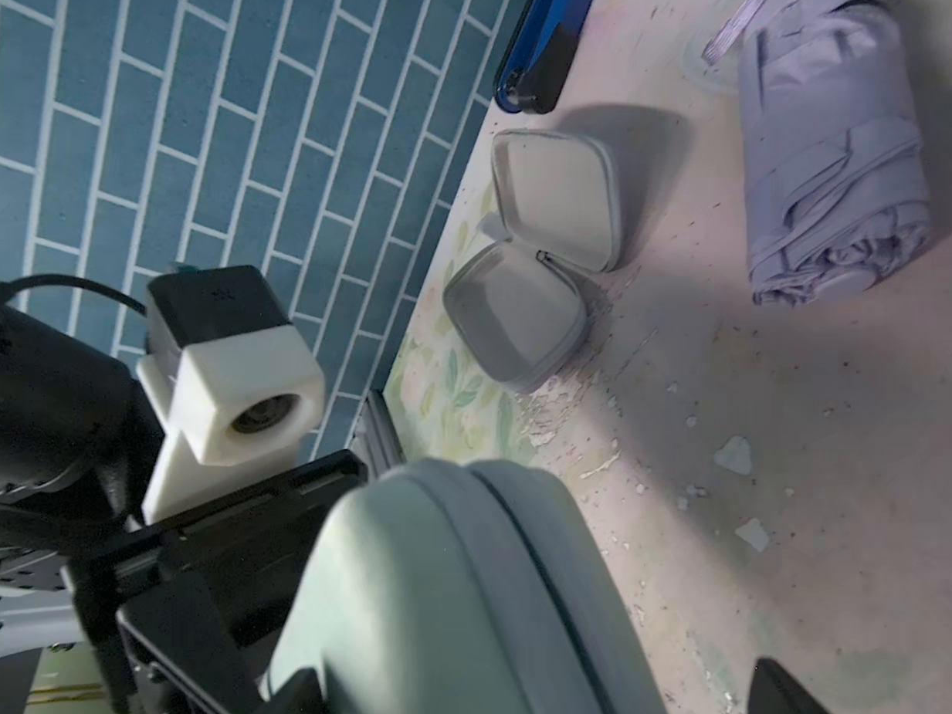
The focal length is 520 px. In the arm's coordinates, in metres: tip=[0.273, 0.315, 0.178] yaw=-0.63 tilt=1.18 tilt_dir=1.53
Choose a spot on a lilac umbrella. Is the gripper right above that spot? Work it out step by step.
Lilac umbrella: pixel (825, 147)
Spot straight below the gripper: (904, 661)
Offset right in the image ≈ 0.032 m, after correcting for the viewing angle (in raw pixels, the point is left of the landing spot)
Offset up in the image ≈ 0.172 m
Image right, in the arm's axes = (cos(yaw), sin(yaw)) = (cos(-0.63), sin(-0.63)) = (0.808, -0.589)
Image up, in the arm's axes = (-sin(yaw), cos(yaw)) = (0.589, 0.808)
Move = offset right × image right + offset up × image up = 0.032 × (0.808, -0.589) + 0.172 × (0.589, 0.808) = (0.127, 0.120) m
Goal = tip + move = (0.273, 0.315) + (0.127, 0.120) = (0.400, 0.435) m
Distance to move = √(0.127² + 0.120²) = 0.175 m
Lined up (within 0.02 m)? 0.175 ≥ 0.02, so no
